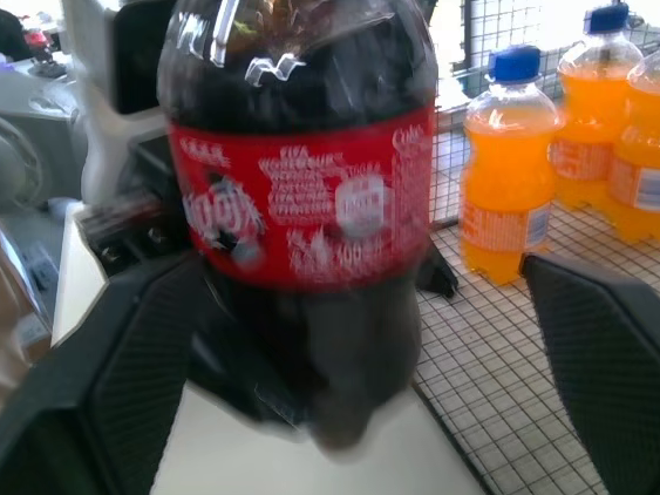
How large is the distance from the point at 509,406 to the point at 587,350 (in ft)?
0.635

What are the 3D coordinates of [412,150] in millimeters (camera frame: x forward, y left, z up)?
(90, -16, 19)

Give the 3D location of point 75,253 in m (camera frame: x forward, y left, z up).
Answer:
(0.510, 0.283, -0.007)

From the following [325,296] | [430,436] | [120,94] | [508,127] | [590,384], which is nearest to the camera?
[590,384]

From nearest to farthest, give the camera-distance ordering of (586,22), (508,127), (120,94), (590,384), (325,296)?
(590,384) → (325,296) → (120,94) → (508,127) → (586,22)

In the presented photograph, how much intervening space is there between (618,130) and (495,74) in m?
0.132

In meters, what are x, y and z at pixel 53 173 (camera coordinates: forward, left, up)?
(0.204, 0.124, 0.034)

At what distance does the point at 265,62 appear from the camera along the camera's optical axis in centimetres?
8.2

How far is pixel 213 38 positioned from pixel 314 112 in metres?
0.025

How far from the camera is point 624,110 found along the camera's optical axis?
335mm

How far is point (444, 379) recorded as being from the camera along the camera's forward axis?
0.271 m

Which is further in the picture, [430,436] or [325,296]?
[430,436]

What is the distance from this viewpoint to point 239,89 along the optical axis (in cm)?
8.3

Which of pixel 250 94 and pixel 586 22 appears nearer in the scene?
pixel 250 94

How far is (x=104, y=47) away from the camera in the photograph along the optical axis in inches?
4.42

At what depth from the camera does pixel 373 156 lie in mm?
85

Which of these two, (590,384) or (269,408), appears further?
(269,408)

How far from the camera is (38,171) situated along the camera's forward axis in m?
0.203

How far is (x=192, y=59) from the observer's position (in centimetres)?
8.8

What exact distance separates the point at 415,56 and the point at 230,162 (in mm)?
41

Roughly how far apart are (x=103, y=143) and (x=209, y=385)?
80 mm

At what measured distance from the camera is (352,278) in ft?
0.322

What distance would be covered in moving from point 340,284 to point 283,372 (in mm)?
29
